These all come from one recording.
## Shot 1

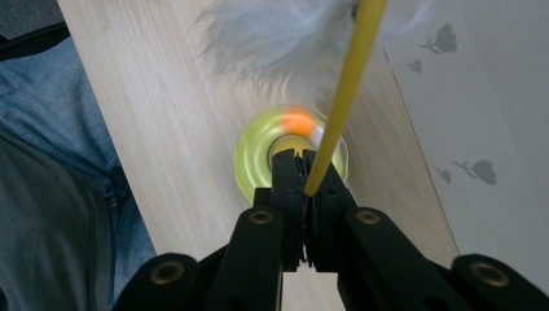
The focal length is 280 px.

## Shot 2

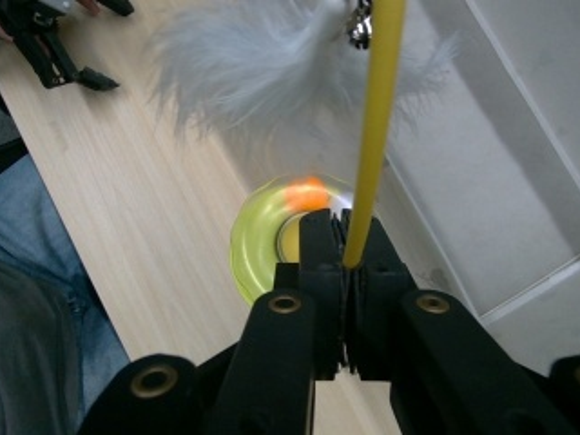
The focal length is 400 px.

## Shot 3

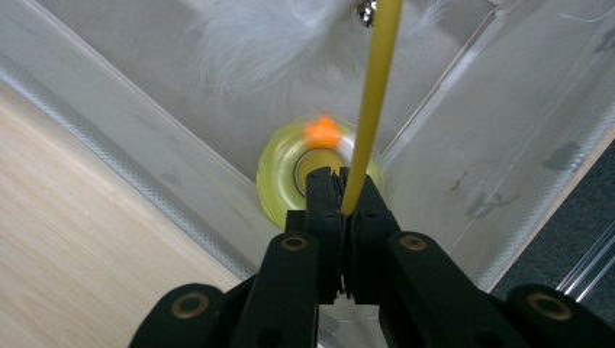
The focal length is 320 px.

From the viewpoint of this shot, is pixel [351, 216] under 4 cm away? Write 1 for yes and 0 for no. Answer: 0
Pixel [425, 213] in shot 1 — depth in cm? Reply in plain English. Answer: About 27.7 cm.
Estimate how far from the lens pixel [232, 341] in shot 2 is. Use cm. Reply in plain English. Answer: About 43.4 cm from the camera.
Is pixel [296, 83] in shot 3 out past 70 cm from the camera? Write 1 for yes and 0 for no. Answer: 0
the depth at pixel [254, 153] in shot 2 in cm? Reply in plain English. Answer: Approximately 46.0 cm.
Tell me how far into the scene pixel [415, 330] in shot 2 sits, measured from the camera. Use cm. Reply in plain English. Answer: The depth is 6.7 cm.
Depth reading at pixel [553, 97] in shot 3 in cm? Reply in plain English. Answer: Close to 12.9 cm.
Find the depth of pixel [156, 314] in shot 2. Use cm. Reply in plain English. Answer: It's 43.6 cm away.
